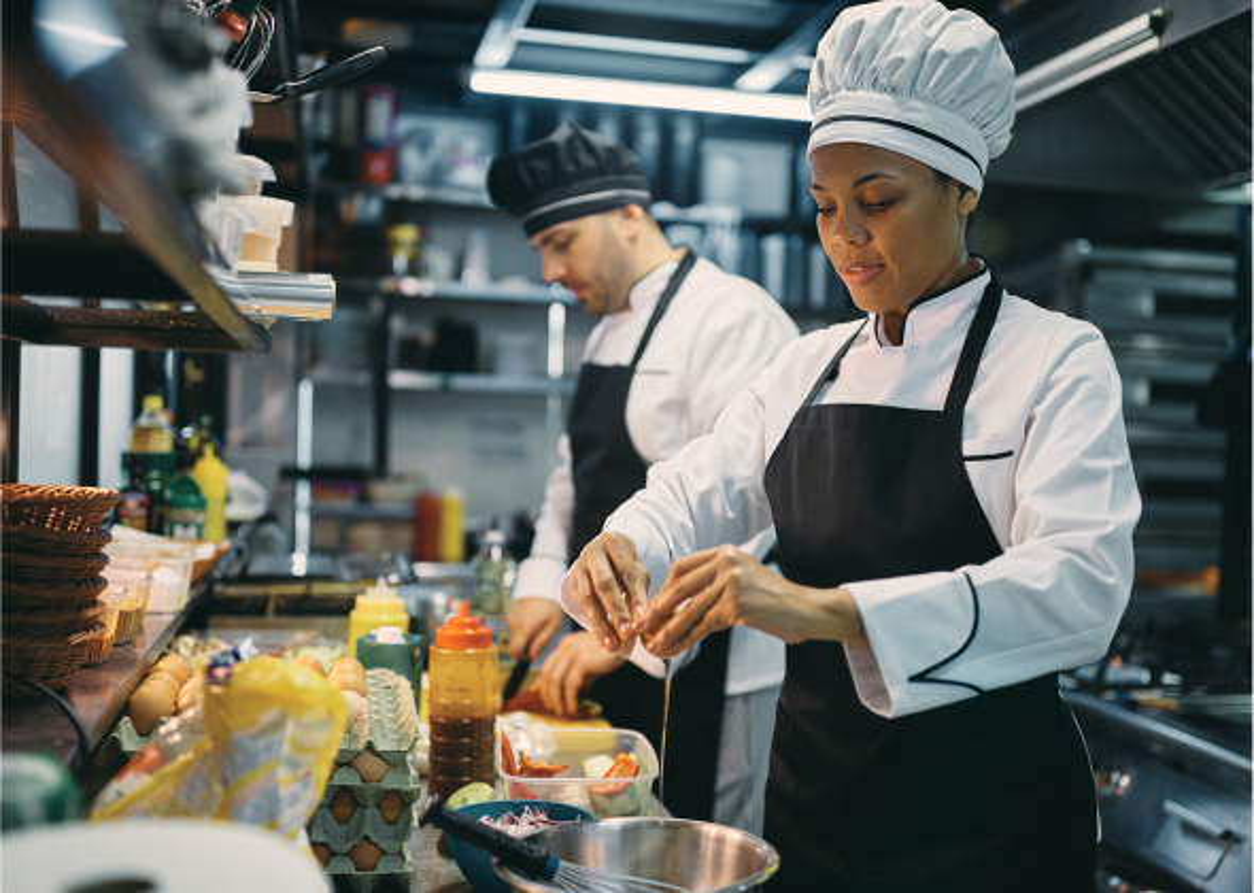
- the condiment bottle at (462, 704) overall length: 0.23 meters
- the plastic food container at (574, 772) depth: 2.02 meters
